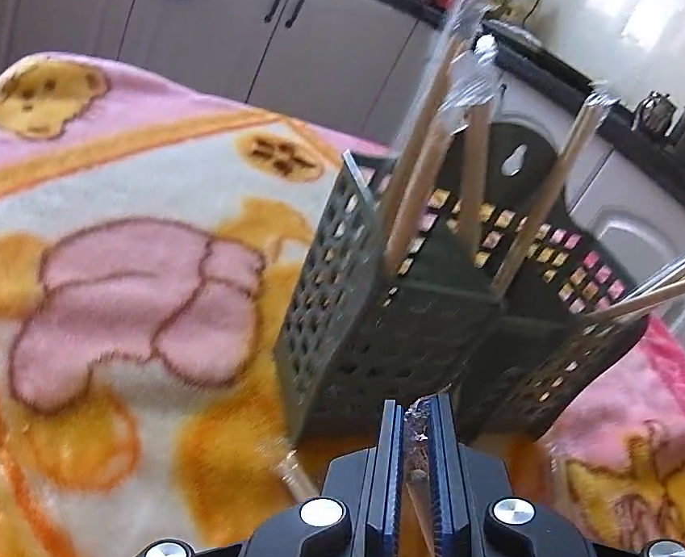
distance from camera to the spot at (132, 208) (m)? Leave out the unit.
0.325

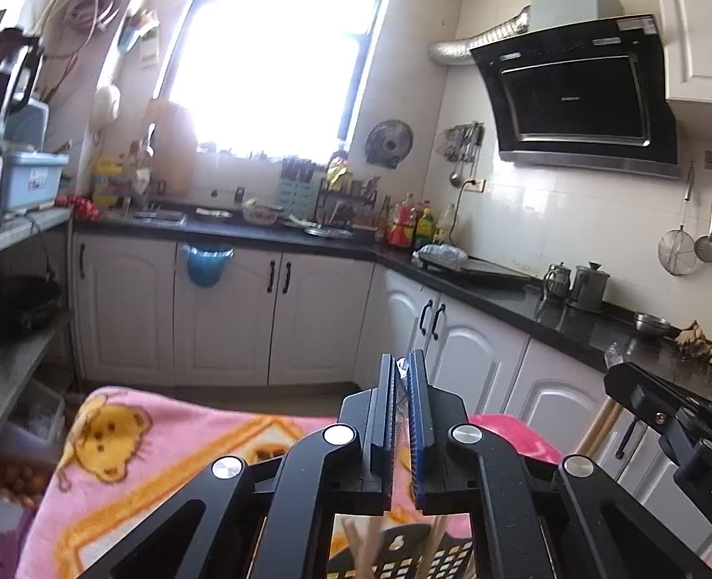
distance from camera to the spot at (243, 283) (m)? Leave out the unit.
1.316

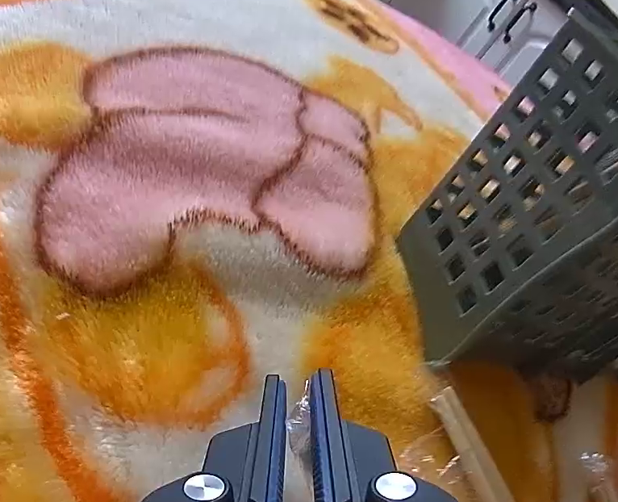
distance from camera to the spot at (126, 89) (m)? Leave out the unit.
0.189

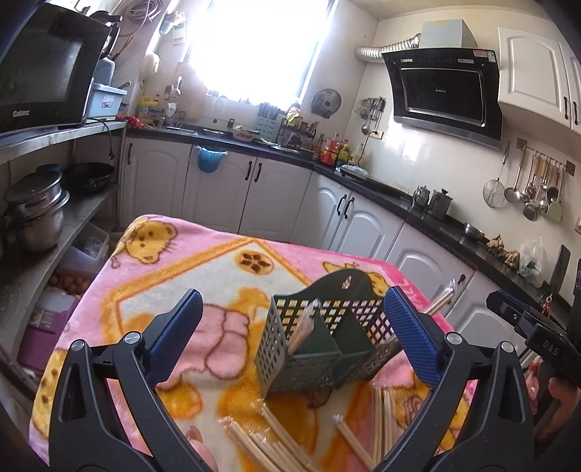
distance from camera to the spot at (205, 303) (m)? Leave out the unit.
0.340

